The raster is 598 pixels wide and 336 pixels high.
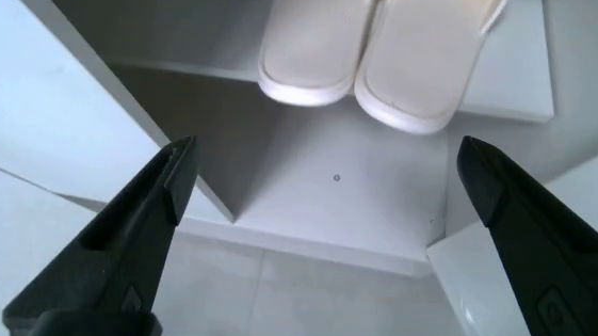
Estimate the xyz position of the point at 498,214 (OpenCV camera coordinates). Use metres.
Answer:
(0.059, 0.014, 0.102)

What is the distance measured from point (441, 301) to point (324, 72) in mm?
371

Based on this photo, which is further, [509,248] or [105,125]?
[105,125]

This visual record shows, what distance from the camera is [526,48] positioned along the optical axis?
0.230 metres

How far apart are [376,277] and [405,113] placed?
12.64 inches

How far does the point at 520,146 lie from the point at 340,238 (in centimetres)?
20.5

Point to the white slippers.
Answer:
[378,38]

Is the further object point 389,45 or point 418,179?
point 418,179

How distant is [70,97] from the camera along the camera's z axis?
17.4 centimetres

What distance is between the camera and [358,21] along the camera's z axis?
22.1cm

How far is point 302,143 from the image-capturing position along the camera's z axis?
42.9 centimetres

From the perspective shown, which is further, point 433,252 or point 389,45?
point 433,252

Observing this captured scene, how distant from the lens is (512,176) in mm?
99

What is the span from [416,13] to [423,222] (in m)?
0.240

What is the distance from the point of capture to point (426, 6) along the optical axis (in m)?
0.221

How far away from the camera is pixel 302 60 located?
0.212 meters

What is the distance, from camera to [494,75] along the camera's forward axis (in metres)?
0.223

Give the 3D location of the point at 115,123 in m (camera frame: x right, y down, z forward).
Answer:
(-0.101, -0.025, 0.194)
